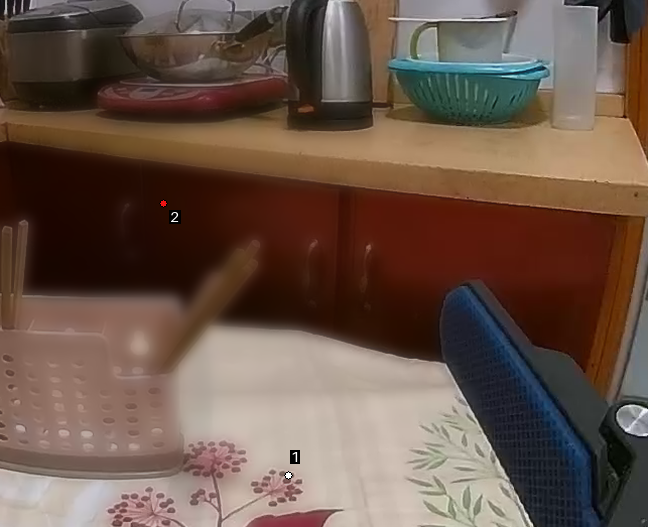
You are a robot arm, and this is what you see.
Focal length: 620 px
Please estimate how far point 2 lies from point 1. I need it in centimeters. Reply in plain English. Point 1 lies at a distance from point 2 of about 59.0 cm.
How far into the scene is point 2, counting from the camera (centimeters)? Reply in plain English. The estimated depth of point 2 from the camera is 98.1 cm.
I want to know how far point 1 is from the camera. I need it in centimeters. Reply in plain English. The camera sees point 1 at a depth of 51.9 cm.
